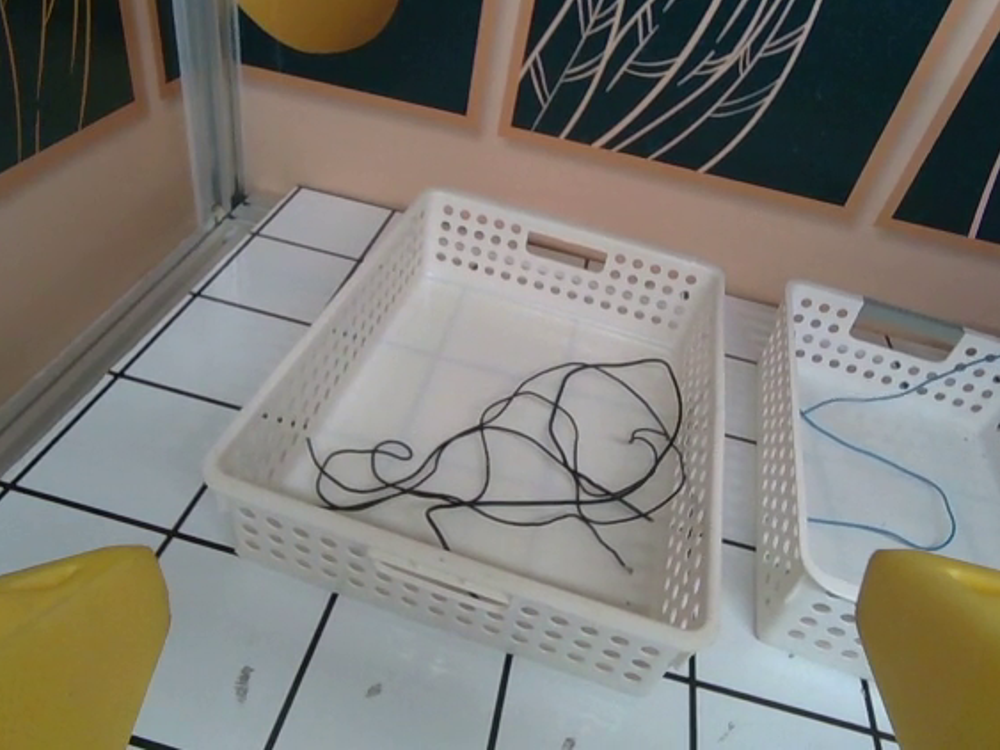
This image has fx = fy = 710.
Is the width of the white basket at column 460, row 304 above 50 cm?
no
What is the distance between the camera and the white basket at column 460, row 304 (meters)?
0.596 m from the camera.
